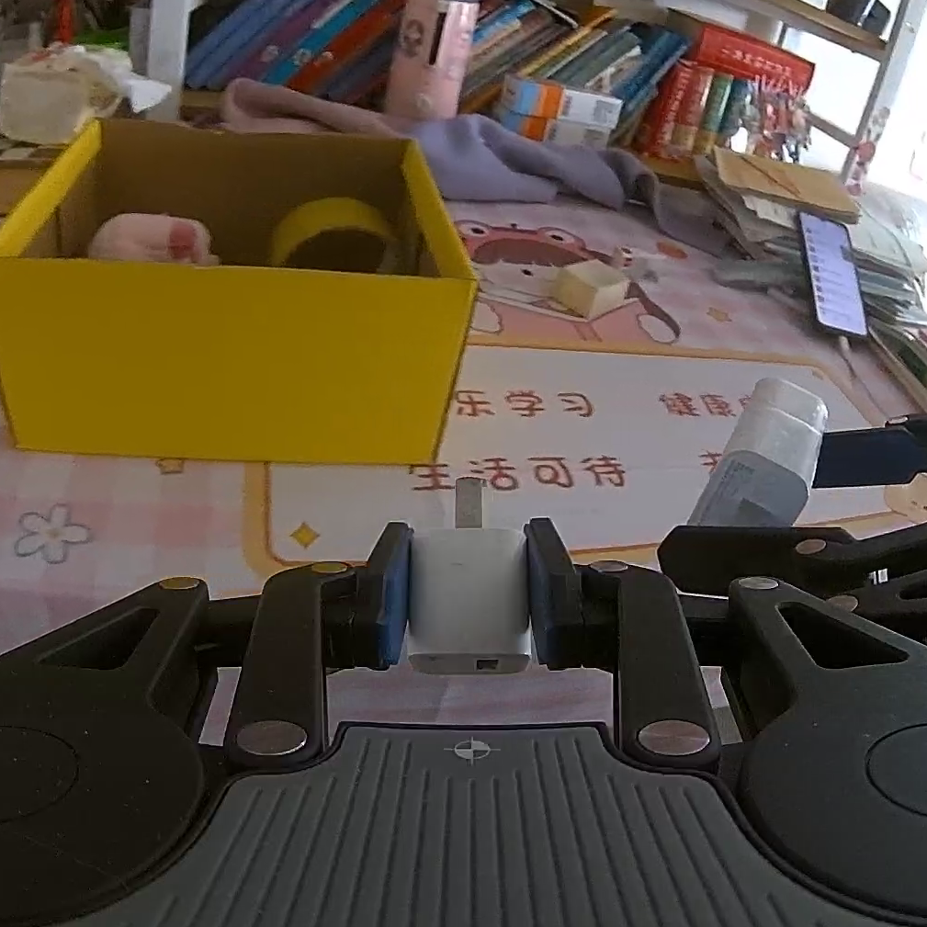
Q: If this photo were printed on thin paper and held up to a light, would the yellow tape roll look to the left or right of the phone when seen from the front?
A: left
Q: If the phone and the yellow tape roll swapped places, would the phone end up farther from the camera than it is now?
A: no
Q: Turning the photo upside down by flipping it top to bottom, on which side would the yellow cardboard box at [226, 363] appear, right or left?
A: left
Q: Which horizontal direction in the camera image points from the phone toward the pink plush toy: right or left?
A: left
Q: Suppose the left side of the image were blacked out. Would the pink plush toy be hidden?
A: yes
